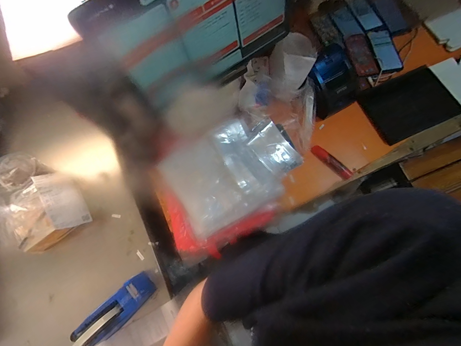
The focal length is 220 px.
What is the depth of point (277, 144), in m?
0.625
